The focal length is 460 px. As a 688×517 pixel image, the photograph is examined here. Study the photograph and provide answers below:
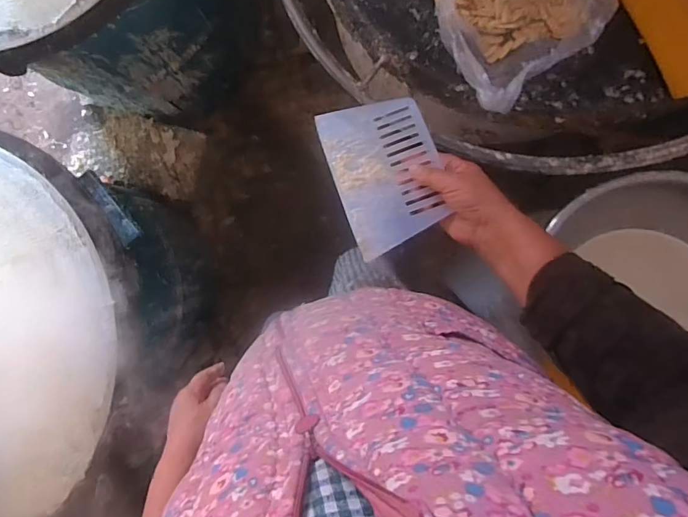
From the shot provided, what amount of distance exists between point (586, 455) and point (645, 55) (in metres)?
0.53

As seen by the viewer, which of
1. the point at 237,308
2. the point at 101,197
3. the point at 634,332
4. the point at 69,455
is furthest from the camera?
the point at 237,308

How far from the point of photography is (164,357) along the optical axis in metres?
0.94

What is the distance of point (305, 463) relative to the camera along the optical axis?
256mm

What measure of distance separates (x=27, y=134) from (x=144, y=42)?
83.7 centimetres

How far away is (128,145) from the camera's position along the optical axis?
3.875ft

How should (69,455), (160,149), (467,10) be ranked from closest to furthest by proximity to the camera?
(467,10)
(69,455)
(160,149)

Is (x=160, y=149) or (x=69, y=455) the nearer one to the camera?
(x=69, y=455)

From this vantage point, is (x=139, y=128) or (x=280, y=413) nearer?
(x=280, y=413)

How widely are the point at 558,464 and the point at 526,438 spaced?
0.02 meters

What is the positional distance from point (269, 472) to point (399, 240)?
0.30 meters

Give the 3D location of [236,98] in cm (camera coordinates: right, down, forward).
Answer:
(-32.7, -48.1, 131.2)

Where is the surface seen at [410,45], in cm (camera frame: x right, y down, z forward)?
(8.1, -26.5, 55.8)

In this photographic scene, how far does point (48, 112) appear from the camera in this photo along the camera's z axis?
136.4 cm

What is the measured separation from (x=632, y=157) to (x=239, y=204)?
102.4 centimetres

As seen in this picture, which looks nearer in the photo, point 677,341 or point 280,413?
point 280,413

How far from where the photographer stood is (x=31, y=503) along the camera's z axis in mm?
658

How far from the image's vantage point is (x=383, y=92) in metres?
0.79

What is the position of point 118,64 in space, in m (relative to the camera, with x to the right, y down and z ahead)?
(-0.453, -0.389, 0.843)

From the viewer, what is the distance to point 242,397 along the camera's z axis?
13.81 inches

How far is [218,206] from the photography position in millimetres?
1348

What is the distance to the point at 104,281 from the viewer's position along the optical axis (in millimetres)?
633

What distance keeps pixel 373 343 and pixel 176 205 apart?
3.408 feet
